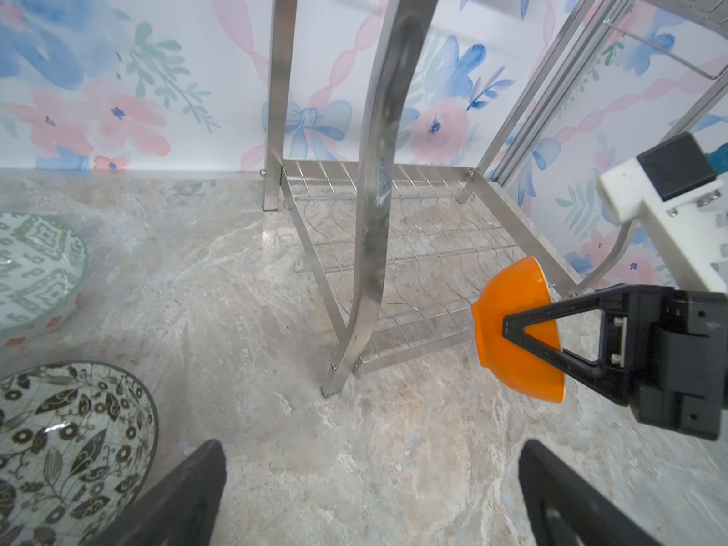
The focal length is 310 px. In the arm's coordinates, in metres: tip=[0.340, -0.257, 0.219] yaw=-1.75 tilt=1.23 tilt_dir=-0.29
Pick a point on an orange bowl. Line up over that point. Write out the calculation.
Orange bowl: at (508, 294)
Where the gripper would land: (297, 534)
Gap right in the picture ≈ 0.127 m
Gap up in the picture ≈ 0.131 m
Picture right, in the arm's axes = (cos(yaw), sin(yaw)) = (cos(-1.75), sin(-1.75)) = (-0.178, -0.984)
Picture up, in the arm's axes = (-sin(yaw), cos(yaw)) = (0.984, -0.178)
Move = gap right · picture right + gap up · picture up = 0.127 · (-0.178, -0.984) + 0.131 · (0.984, -0.178) = (0.106, -0.148) m
New position = tip + move = (0.340, -0.257) + (0.106, -0.148) = (0.446, -0.405) m
Length of the move = √(0.106² + (-0.148)²) = 0.182 m
Lined up already (within 0.02 m)? 0.182 ≥ 0.02, so no
